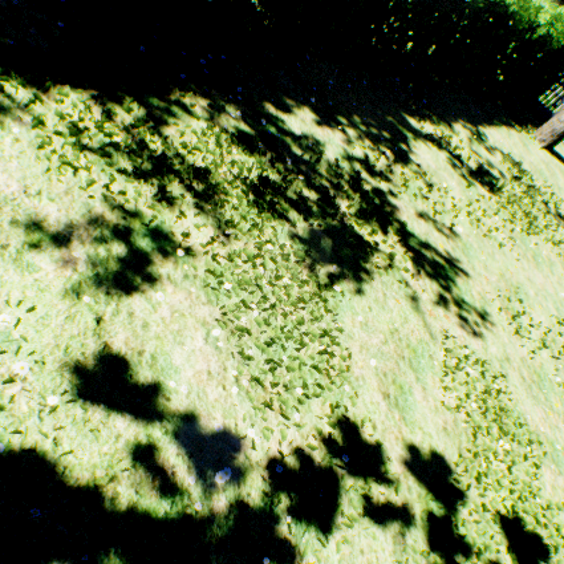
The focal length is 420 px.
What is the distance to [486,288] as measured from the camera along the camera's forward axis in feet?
25.6

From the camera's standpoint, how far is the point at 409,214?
7.66m

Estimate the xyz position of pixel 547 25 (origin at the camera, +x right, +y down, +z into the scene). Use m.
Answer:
(7.37, -7.01, 13.30)

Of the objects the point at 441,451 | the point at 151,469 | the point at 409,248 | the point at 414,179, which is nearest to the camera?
the point at 151,469

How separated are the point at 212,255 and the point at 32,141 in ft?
6.55

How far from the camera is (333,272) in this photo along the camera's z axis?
221 inches

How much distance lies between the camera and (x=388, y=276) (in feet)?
20.6

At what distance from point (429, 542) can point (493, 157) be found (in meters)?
10.6

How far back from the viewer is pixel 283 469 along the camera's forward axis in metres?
3.66

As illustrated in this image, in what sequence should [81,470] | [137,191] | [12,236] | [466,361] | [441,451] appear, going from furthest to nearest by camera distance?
[466,361], [441,451], [137,191], [12,236], [81,470]

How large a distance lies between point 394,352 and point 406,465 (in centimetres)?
144

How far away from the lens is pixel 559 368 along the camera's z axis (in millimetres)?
7746

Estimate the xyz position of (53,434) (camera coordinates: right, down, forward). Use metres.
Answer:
(-1.63, 1.09, 2.84)

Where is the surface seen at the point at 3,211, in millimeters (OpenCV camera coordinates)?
(-2353, -578, 3588)

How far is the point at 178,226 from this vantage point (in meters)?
4.58

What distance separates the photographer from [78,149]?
4347mm

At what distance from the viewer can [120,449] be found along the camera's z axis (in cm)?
302

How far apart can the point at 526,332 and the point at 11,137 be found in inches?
321

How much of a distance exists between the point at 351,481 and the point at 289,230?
10.2ft

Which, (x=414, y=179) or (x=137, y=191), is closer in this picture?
(x=137, y=191)

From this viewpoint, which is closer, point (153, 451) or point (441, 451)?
point (153, 451)

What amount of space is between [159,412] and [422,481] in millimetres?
3019

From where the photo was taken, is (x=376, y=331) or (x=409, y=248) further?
(x=409, y=248)
